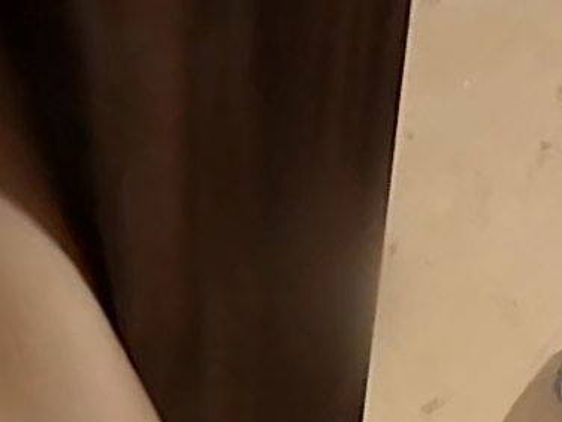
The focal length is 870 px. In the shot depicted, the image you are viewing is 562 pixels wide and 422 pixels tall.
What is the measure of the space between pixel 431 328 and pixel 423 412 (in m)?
0.106

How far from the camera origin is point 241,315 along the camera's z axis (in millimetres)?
215

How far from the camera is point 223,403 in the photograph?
227 mm

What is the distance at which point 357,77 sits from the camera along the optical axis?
19.7 cm

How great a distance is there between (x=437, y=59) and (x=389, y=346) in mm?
501

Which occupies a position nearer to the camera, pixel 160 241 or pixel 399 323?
pixel 160 241

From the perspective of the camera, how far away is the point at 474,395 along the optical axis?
88.6 centimetres

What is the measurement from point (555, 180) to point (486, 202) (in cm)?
10.2

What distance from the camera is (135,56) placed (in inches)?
6.21

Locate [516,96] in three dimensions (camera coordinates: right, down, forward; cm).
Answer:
(33.9, -16.4, 123.6)

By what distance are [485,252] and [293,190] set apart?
0.835m

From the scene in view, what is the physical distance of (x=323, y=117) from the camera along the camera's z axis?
196 mm

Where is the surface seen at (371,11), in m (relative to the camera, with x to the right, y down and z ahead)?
(0.020, -0.042, 0.190)

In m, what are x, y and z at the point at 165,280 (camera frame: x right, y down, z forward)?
(-0.024, 0.015, 0.193)

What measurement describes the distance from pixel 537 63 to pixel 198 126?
1196 mm

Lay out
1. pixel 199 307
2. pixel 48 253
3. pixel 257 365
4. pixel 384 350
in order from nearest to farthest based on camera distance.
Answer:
pixel 48 253, pixel 199 307, pixel 257 365, pixel 384 350

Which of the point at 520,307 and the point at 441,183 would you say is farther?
the point at 441,183

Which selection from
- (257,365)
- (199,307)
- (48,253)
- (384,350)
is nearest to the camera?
(48,253)

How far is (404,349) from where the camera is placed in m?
0.935

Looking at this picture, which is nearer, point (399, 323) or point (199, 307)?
point (199, 307)

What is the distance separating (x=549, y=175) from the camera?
109.4 centimetres

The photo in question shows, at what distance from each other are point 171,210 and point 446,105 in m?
1.077

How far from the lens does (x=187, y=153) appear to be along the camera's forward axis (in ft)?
0.583
